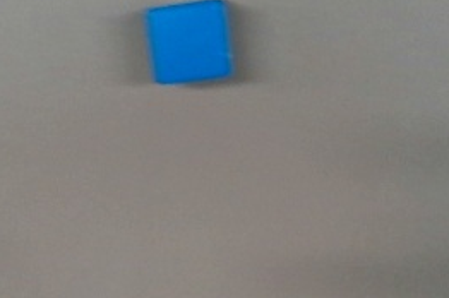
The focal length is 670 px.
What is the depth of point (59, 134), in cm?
51.8
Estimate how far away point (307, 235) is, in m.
0.525
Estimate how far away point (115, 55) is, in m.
0.490
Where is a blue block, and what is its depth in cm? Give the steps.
Location: (187, 33)
Edge pixels: (149, 47), (228, 37)
Apparent size = √((228 - 149)² + (47 - 37)²) = 80 px
True size ≈ 5.3 cm
Depth = focal length × true size / apparent size = 670 × 5.3 / 80 = 44.4 cm
